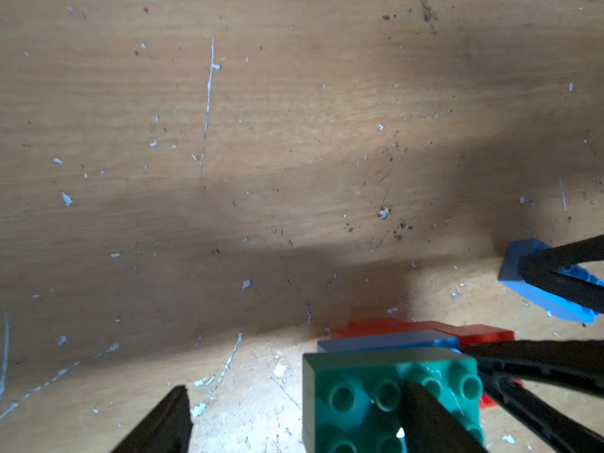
- In this image, how far are the gripper's fingertips from the green block?
- 24 mm.
